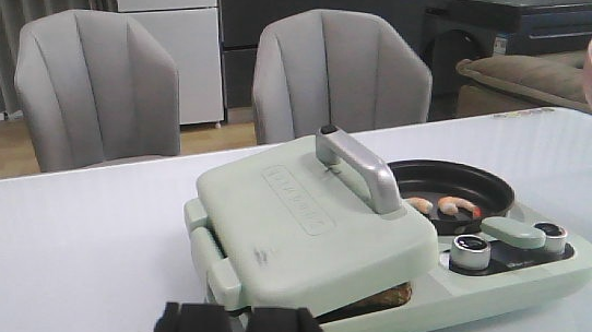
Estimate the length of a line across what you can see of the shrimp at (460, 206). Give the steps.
Actual size ~ 4.5 cm
Edges: (438, 204), (480, 209)
Apparent size = sqrt((480 - 438)**2 + (209 - 204)**2) = 42 px
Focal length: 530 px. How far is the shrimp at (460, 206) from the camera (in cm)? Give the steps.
Distance = focal length * actual size / apparent size = 530 * 4.5 / 42 = 56.8 cm
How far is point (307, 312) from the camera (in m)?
0.114
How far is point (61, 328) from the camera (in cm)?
53.8
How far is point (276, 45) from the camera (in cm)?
140.7
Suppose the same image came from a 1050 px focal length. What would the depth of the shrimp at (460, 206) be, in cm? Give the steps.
Distance = focal length * actual size / apparent size = 1050 * 4.5 / 42 = 112.5 cm
